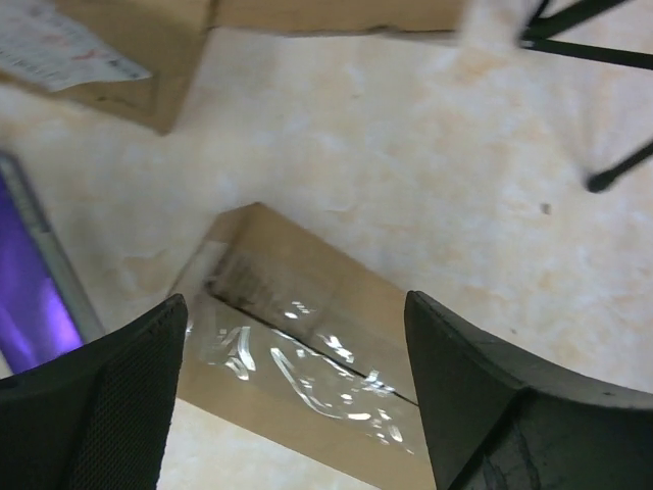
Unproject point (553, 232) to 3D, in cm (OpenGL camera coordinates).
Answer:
(21.5, 1.2, -43.1)

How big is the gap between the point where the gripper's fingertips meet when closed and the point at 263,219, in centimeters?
6.3

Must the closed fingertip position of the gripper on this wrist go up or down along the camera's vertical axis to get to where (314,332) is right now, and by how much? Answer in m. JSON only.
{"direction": "down", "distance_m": 0.022}

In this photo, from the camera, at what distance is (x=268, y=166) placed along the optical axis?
0.324m

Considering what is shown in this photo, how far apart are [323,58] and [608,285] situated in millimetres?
362

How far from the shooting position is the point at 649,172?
0.479m

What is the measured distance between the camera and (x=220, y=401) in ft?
0.638

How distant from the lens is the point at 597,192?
0.443 m

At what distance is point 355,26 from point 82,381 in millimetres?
107

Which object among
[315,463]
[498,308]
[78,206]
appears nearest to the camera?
[78,206]

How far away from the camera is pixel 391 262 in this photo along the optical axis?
36.5cm

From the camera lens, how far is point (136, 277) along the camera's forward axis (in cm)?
29.1

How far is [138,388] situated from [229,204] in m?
0.226

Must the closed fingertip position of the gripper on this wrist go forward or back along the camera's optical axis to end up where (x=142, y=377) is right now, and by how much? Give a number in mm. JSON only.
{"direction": "back", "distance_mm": 49}

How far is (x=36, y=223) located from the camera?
0.242 m

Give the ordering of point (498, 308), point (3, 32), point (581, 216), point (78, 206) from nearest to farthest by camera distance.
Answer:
point (3, 32) → point (78, 206) → point (498, 308) → point (581, 216)

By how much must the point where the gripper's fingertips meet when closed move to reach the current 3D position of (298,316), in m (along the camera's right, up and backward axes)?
(-0.004, -0.014, -0.055)

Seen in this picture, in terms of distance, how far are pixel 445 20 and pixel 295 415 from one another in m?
0.173

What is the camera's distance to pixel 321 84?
1.109 feet

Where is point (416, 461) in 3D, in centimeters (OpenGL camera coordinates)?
(4.7, -11.3, -23.3)

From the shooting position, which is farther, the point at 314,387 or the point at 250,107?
the point at 250,107

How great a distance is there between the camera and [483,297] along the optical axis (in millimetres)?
402

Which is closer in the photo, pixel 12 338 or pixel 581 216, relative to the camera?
pixel 12 338

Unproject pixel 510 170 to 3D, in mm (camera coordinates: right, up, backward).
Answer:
(166, 67, -410)

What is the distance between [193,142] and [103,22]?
0.521ft

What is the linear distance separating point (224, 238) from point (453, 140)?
253 mm
